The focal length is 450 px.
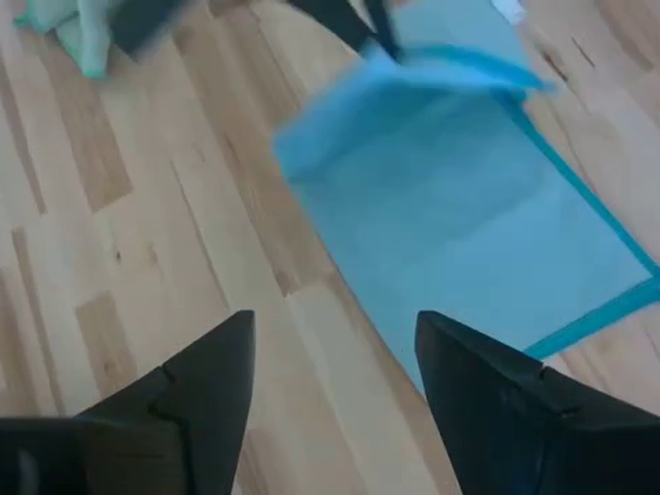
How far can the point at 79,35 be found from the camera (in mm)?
412

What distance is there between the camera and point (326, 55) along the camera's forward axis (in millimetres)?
375

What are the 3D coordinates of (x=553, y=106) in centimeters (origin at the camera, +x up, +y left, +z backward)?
(10.1, -16.0, -33.4)

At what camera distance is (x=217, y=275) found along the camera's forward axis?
0.35 m

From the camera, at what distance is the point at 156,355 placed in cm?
35.2

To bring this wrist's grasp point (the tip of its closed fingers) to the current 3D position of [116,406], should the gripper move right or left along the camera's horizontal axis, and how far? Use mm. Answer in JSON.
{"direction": "left", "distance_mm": 31}

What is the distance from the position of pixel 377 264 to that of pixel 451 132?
114mm

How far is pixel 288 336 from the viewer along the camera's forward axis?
13.24 inches

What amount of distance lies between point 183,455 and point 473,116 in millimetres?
336

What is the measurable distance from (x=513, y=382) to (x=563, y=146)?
305mm

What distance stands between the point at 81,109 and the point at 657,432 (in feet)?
1.58

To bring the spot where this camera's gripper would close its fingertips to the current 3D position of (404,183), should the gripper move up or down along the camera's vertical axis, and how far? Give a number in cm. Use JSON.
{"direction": "up", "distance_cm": 6.7}

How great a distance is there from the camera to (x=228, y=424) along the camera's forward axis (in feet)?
0.26

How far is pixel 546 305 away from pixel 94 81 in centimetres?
43.7

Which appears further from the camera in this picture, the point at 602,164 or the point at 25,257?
the point at 25,257

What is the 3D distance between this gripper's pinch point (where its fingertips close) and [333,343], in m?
0.23

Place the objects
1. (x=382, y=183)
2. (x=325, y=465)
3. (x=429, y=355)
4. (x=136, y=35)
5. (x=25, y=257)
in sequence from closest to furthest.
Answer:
1. (x=429, y=355)
2. (x=136, y=35)
3. (x=325, y=465)
4. (x=382, y=183)
5. (x=25, y=257)

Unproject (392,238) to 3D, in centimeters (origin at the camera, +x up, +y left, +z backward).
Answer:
(0.6, -4.6, -33.7)

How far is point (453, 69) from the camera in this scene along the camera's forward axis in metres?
0.24

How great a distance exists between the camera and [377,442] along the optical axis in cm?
31.2

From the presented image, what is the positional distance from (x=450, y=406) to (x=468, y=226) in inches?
10.05

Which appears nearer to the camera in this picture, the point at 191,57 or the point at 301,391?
the point at 301,391

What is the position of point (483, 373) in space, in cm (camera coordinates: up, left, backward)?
(-2.1, -2.5, -7.6)

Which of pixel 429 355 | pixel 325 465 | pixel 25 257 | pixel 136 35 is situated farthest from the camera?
pixel 25 257

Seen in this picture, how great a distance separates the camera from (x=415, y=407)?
312mm

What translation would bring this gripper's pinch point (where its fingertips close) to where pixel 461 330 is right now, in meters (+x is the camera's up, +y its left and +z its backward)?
(0.002, -0.025, 0.015)

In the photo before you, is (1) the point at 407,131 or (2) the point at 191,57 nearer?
(1) the point at 407,131
